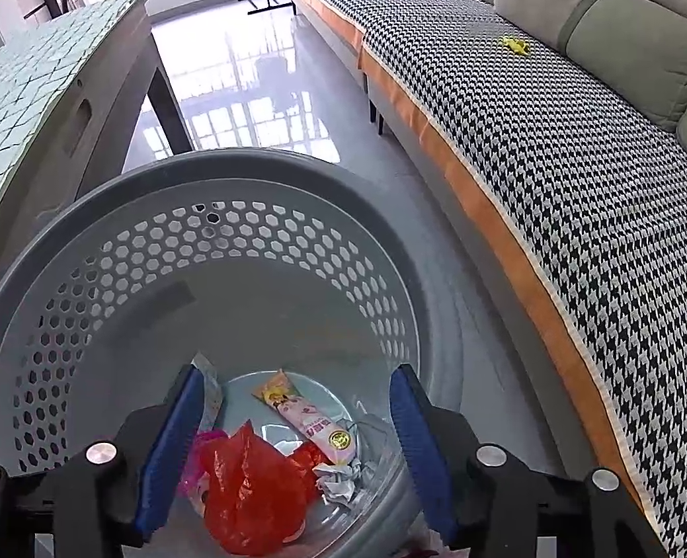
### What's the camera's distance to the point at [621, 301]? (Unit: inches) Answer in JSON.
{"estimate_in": 17.6}

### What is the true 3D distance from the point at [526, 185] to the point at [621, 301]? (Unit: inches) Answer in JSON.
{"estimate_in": 9.2}

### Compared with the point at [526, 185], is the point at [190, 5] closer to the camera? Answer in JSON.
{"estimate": false}

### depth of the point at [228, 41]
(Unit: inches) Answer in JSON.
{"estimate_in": 87.4}

